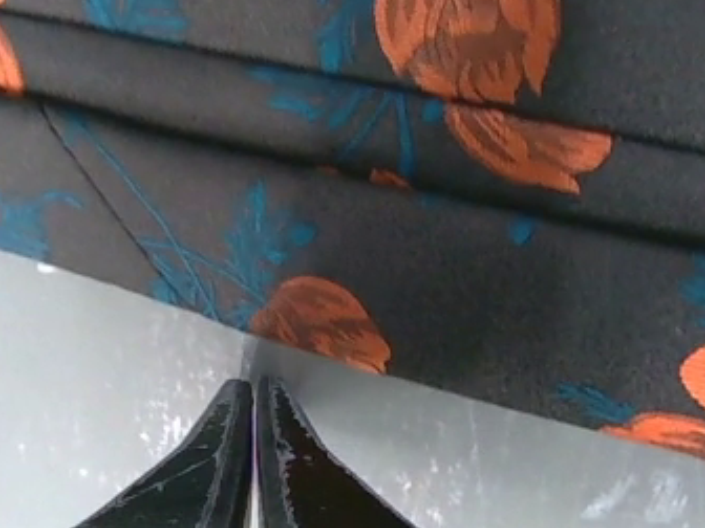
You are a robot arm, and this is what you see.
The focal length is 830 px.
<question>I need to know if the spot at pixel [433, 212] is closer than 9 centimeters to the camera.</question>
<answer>no</answer>
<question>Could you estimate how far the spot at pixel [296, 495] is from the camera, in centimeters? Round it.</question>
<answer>~9 centimeters</answer>
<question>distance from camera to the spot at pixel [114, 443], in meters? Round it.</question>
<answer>~0.17 meters</answer>
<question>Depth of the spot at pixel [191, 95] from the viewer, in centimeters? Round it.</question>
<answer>~12 centimeters</answer>
